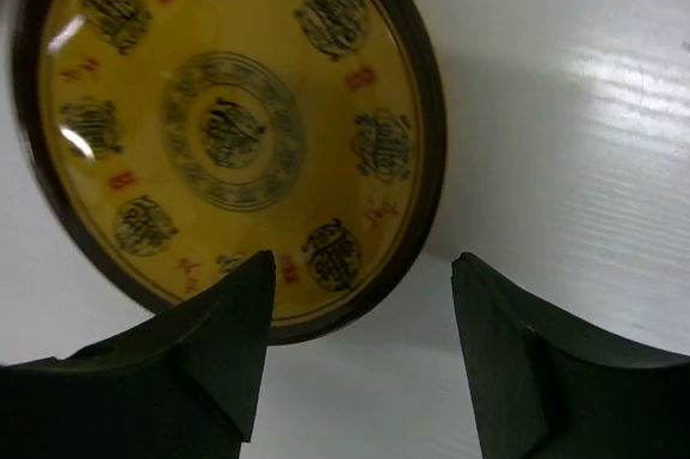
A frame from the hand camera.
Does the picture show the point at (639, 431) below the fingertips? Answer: Yes.
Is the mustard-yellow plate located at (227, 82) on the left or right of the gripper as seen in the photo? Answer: Left, that's it.
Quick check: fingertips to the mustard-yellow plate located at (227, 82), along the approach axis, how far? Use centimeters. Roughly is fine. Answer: 5 cm along the approach axis.
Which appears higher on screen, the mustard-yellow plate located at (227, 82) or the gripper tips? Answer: In the photo, the mustard-yellow plate located at (227, 82) appears higher than the gripper tips.
